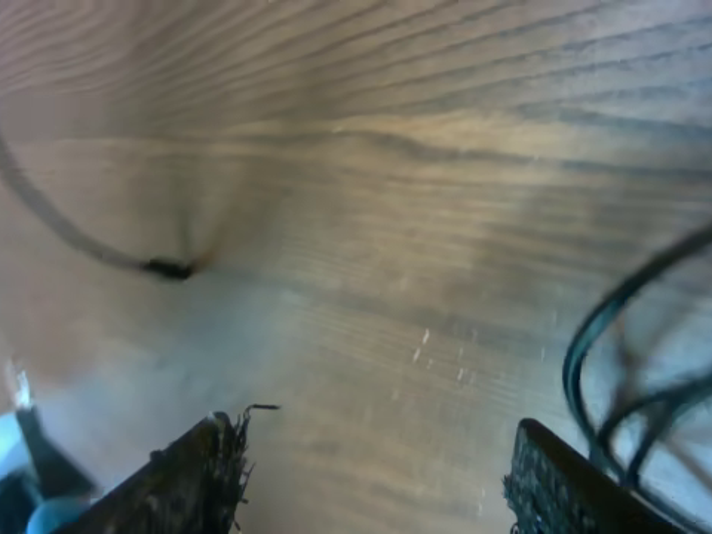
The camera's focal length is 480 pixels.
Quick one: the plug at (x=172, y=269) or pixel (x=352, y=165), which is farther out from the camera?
My answer is the plug at (x=172, y=269).
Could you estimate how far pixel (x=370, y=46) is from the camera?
The depth is 16.5 cm.
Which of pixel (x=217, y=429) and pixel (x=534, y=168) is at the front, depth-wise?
Going with pixel (x=217, y=429).
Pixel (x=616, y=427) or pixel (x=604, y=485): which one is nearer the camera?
Pixel (x=604, y=485) sits closer.
